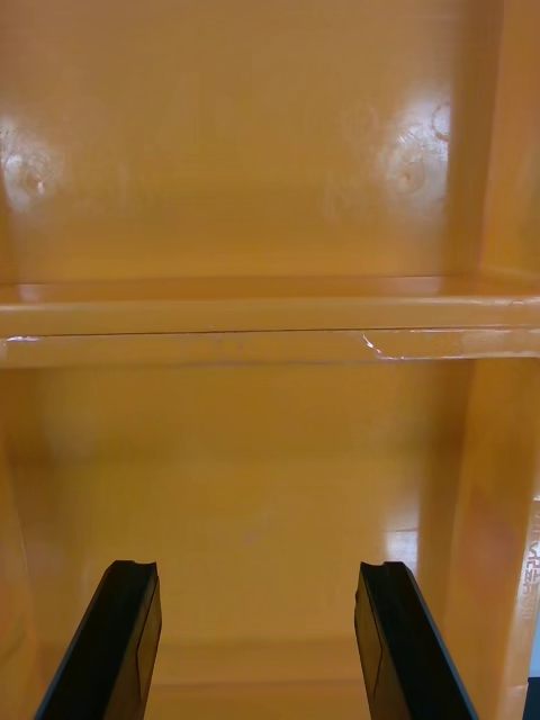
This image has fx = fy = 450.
How far into the scene is the yellow bin at (x=270, y=315), counting from the camera? [cm] No need to be exact. about 20 centimetres
Is the surface at (x=99, y=316) farther from the camera than the surface at (x=330, y=541)? Write 1 for yes and 0 for no. 0
I want to know how far the surface at (x=511, y=62) is from the yellow bin at (x=270, y=315). [cm] No need to be exact. about 19 centimetres
From where this photo was taken, how far away is the surface at (x=521, y=336)? [cm] No need to be exact. about 21 centimetres
From the camera's viewpoint, is the surface at (x=32, y=308) closer in than the surface at (x=113, y=70)? Write 1 for yes and 0 for no. 1
What's the range from the camera to the surface at (x=424, y=358)? [cm] No need to be exact. about 21 centimetres
